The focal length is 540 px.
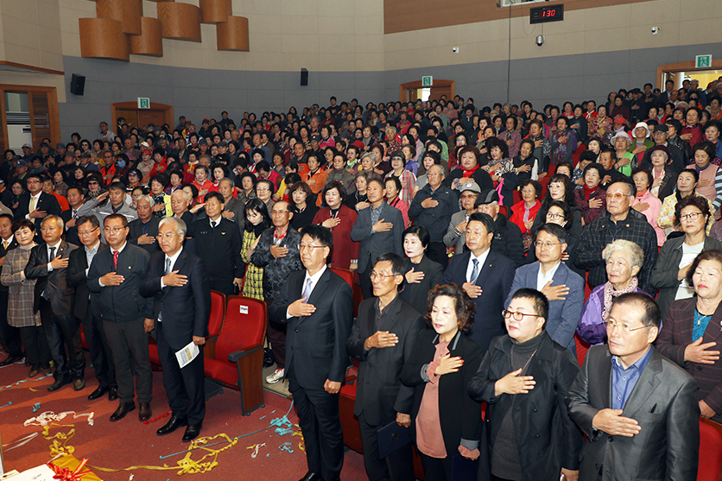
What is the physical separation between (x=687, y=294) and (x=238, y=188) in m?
5.98

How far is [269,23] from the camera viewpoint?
15.9 meters

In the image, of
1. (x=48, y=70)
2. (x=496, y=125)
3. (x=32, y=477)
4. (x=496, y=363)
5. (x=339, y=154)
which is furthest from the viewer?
(x=48, y=70)

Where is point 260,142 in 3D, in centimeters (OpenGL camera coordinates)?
(-194, 191, -1061)

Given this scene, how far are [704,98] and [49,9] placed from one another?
44.3 feet

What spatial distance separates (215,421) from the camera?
13.9ft

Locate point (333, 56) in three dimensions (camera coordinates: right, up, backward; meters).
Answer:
(-0.81, 5.56, -16.39)

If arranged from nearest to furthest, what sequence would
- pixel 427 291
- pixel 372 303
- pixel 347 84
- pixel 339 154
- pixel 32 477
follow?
1. pixel 32 477
2. pixel 372 303
3. pixel 427 291
4. pixel 339 154
5. pixel 347 84

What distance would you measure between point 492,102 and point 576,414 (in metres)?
13.2

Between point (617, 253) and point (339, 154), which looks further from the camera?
point (339, 154)

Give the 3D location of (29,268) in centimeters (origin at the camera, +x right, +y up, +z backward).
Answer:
(-280, -23, -475)

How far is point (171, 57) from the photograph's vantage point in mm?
14872

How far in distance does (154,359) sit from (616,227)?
387cm

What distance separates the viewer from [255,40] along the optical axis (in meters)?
15.9

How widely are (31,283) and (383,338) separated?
373 cm

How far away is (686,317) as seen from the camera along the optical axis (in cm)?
264

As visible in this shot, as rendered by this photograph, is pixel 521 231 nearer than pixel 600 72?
Yes

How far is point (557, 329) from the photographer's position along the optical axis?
3.04 metres

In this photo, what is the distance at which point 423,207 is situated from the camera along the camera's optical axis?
17.0ft

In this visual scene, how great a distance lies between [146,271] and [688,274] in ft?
12.2

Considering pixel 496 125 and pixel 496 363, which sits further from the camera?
pixel 496 125

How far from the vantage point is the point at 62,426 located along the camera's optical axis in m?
4.23

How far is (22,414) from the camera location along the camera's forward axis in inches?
174
